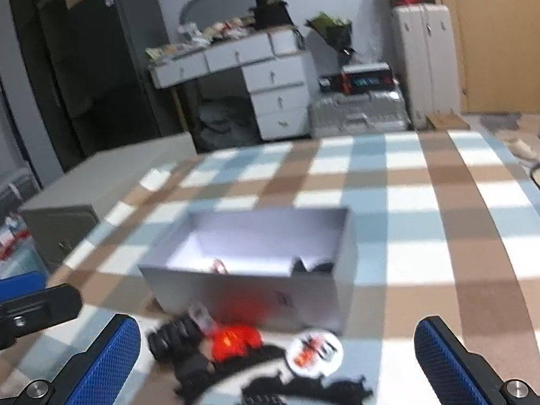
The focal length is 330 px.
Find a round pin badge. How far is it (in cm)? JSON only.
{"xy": [315, 353], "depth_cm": 23.2}
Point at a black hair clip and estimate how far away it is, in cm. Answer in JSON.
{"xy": [348, 394], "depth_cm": 19.2}
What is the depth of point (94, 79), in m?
1.913
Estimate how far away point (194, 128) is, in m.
2.201
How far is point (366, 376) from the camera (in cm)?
21.0
